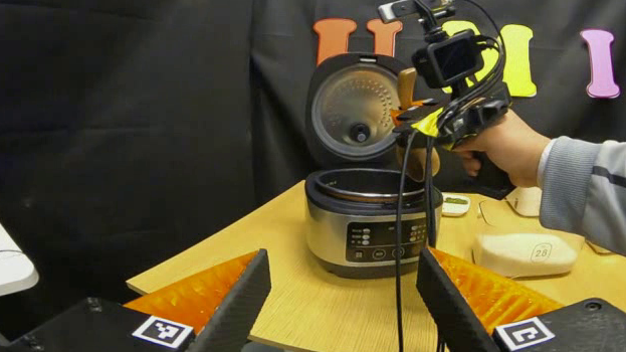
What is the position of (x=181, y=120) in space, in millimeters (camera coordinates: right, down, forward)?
(-412, -176, 920)

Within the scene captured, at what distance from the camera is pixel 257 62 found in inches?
42.50

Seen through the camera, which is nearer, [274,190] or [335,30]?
[335,30]

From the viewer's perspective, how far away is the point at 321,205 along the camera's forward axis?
1.519 ft

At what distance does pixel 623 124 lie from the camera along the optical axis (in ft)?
2.519

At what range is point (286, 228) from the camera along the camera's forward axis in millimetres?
690

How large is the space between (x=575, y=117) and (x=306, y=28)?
1063mm

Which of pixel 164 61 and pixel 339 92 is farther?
pixel 164 61

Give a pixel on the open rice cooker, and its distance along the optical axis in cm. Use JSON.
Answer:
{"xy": [367, 221], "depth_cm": 43.8}

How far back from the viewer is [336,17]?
1009mm

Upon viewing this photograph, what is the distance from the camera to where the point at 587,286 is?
1.126 ft

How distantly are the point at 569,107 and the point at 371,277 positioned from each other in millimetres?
984

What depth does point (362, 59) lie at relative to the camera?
52.4 cm

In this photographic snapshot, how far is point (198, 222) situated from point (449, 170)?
874 mm

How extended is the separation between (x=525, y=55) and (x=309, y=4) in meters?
0.827

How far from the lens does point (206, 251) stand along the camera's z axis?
1.814ft

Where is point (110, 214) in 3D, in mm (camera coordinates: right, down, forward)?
(-574, 155, 772)

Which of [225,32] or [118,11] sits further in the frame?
[225,32]
